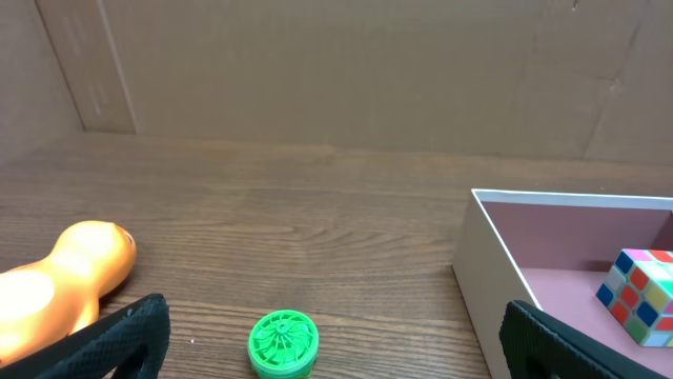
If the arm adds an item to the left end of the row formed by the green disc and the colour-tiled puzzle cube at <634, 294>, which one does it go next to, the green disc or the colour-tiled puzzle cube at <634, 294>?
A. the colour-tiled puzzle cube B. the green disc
B.
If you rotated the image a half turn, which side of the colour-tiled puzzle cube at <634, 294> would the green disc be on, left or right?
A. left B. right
B.
